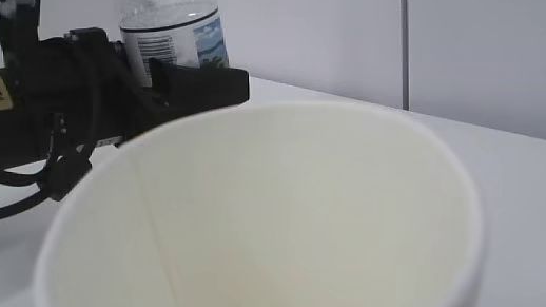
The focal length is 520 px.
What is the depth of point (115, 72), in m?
0.32
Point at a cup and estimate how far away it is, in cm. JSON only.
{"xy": [258, 280], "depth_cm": 13.3}
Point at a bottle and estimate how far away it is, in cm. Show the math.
Location: (172, 29)
Endpoints: (124, 42), (220, 23)
Apparent size = sqrt((220 - 124)**2 + (42 - 23)**2) = 98 px
Real size ~ 6.2 cm
Depth = focal length * real size / apparent size = 520 * 6.2 / 98 = 32.9 cm
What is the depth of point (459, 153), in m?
0.41
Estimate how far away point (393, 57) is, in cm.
47.0
